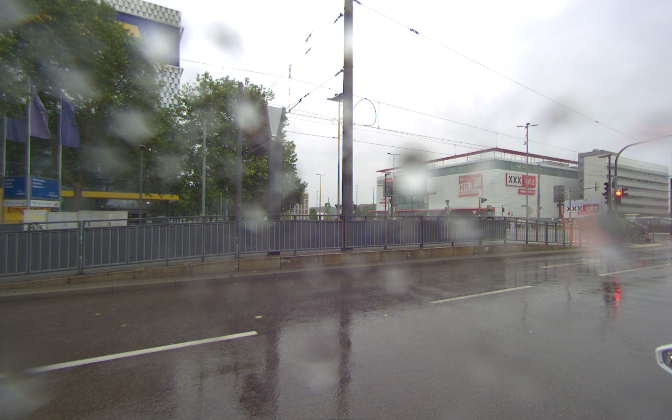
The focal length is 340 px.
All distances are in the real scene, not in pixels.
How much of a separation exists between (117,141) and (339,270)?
30.1 metres

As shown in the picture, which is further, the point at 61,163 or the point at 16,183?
the point at 61,163

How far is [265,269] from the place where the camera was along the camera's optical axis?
781cm

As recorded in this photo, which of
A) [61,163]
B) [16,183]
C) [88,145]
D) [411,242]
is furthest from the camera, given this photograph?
[88,145]

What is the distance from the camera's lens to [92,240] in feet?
21.0

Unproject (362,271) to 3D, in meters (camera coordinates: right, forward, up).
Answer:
(0.60, 8.78, -1.45)

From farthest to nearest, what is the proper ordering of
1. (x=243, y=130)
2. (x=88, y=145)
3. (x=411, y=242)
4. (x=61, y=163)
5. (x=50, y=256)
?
(x=88, y=145), (x=61, y=163), (x=411, y=242), (x=243, y=130), (x=50, y=256)

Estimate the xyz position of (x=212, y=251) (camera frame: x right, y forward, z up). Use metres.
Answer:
(-2.75, 7.51, -0.82)

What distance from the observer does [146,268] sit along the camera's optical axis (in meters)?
6.74

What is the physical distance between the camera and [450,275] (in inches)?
448

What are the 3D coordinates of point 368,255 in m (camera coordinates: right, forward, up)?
(0.81, 9.46, -1.14)

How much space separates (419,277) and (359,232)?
2.45 metres

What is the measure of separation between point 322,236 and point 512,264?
8075 millimetres

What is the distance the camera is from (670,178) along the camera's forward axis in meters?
11.5

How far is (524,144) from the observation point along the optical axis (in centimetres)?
4862

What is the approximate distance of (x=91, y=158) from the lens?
29.1 m

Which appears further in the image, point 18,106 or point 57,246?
point 18,106

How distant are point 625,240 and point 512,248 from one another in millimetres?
12113

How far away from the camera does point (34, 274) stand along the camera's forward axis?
20.1 ft

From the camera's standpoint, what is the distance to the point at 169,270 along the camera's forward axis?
270 inches

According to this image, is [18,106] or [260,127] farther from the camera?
[18,106]

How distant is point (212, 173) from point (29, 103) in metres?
15.5

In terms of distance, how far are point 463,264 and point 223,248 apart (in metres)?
7.66
